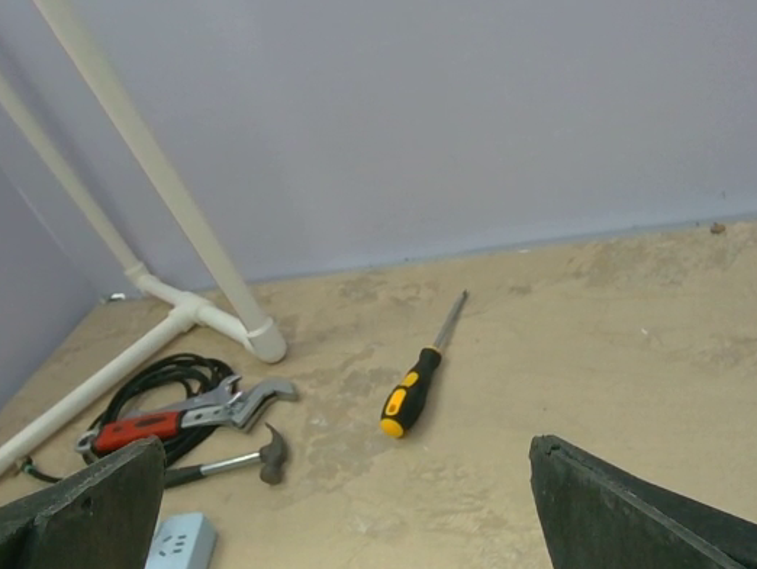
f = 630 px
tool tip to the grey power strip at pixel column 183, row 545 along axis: 14 centimeters
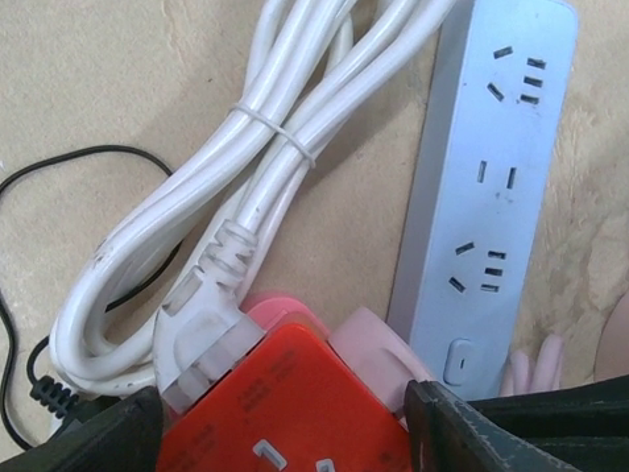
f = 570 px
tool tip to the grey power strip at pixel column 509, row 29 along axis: 12 centimeters
